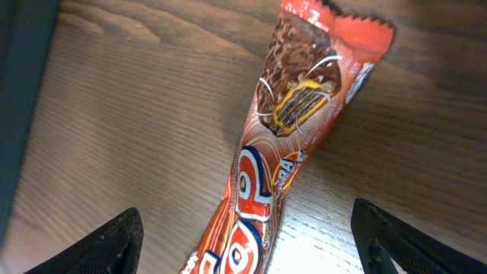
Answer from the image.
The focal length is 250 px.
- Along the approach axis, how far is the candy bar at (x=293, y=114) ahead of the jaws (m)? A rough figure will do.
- 0.03 m from the fingertips.
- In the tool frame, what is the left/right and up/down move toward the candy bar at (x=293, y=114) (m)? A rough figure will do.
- Roughly 0.02 m to the right and 0.03 m up.
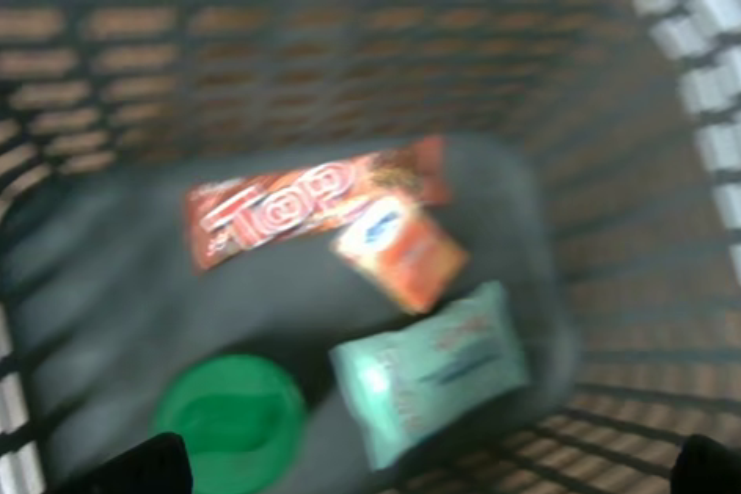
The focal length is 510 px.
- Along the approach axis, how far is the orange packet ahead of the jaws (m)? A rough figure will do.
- 0.24 m from the fingertips.
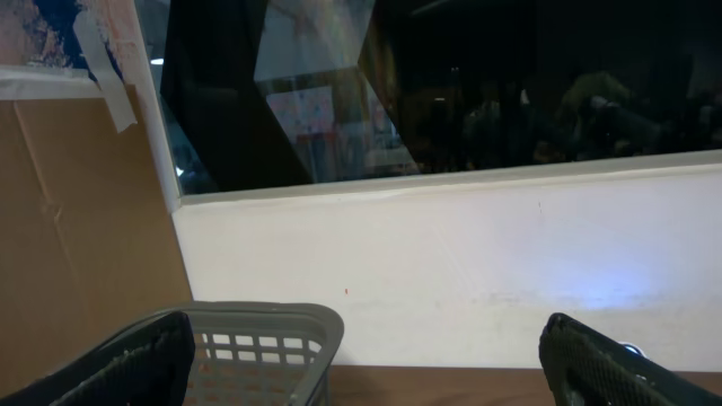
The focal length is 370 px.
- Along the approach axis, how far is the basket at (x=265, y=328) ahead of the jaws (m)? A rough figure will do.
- 0.27 m from the fingertips.
